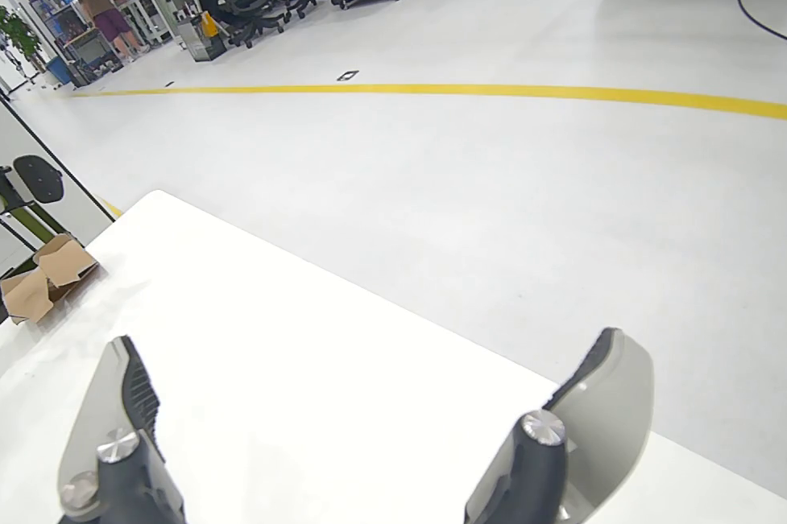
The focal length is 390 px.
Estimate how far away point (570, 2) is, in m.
1.954
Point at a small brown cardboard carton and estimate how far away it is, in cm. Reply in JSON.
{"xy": [64, 262], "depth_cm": 57.5}
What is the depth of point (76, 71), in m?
3.436
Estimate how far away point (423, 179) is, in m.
1.434
